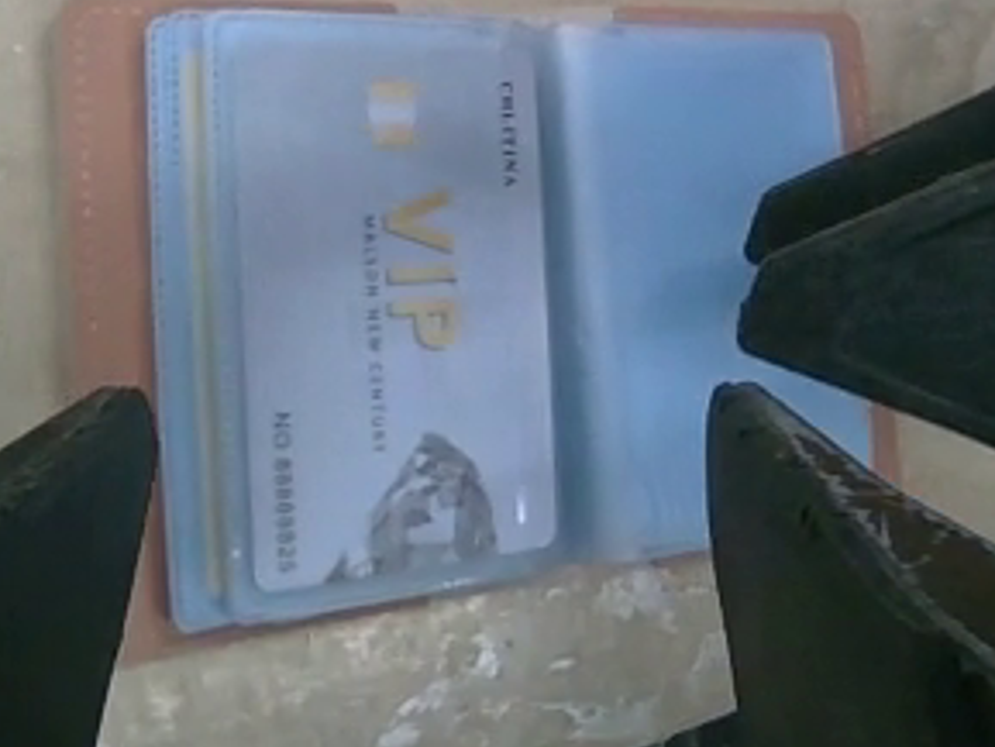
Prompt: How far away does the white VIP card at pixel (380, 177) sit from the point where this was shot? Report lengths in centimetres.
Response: Around 21.9 centimetres.

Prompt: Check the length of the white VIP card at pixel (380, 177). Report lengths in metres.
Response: Estimated 0.090 metres.

